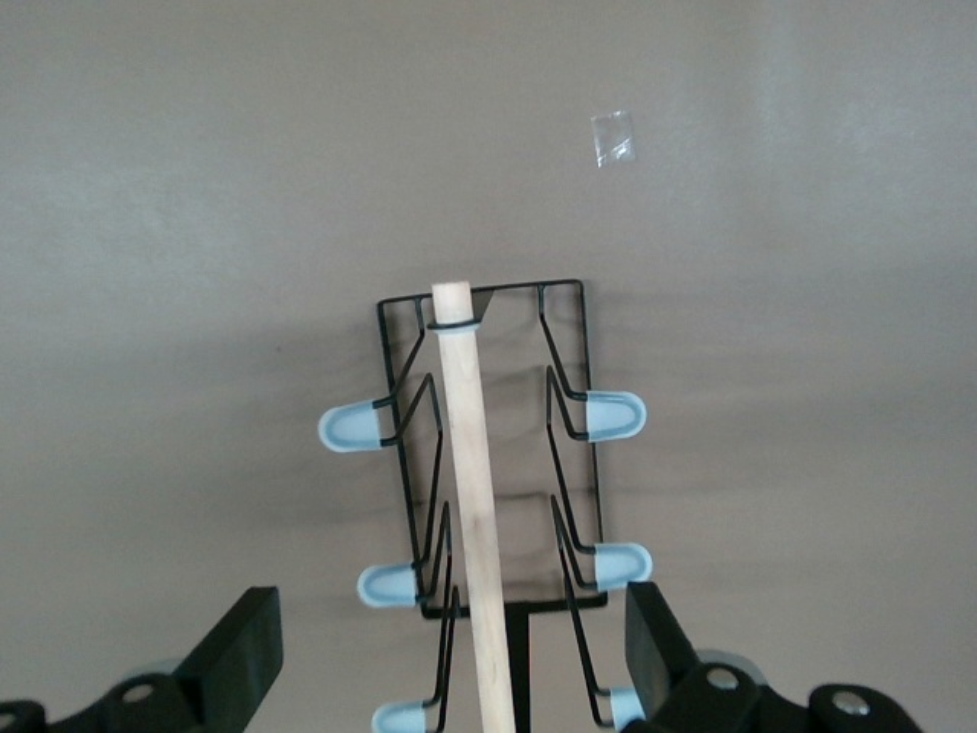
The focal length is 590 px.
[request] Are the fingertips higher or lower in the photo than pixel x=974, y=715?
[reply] higher
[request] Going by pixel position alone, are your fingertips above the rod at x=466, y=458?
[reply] no
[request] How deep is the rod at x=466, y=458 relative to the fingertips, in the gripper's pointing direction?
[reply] 5.9 cm
